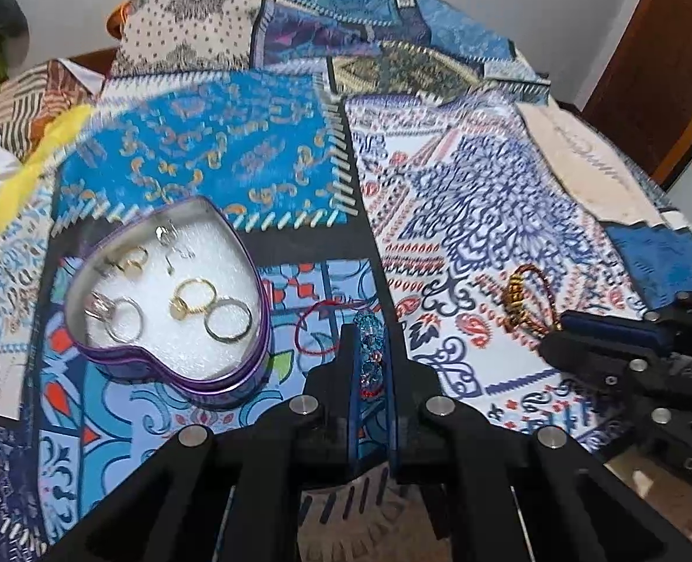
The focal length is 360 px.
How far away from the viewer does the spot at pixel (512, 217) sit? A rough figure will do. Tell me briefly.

The depth of the spot at pixel (512, 217) is 185 millimetres.

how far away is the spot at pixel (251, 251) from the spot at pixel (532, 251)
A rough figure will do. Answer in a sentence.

A string stretched from the spot at pixel (532, 251) to the spot at pixel (251, 251) would measure 160 millimetres.

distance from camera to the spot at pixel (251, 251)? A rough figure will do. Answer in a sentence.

The distance between the lens and the spot at pixel (251, 251) is 206 millimetres.

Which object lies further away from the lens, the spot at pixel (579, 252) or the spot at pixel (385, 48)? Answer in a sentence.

When the spot at pixel (579, 252) and the spot at pixel (385, 48) are compared by camera distance, the farther is the spot at pixel (385, 48).

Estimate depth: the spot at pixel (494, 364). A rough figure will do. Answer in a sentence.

The z-distance from the camera to the spot at pixel (494, 364) is 141 millimetres.

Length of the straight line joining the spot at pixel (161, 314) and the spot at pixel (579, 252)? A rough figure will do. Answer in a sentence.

The spot at pixel (579, 252) lies at a distance from the spot at pixel (161, 314) of about 231 millimetres.

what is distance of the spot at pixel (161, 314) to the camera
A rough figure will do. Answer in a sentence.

The camera sees the spot at pixel (161, 314) at a depth of 151 millimetres.

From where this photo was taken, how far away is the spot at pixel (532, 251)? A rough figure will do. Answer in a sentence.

The spot at pixel (532, 251) is at a depth of 177 millimetres.

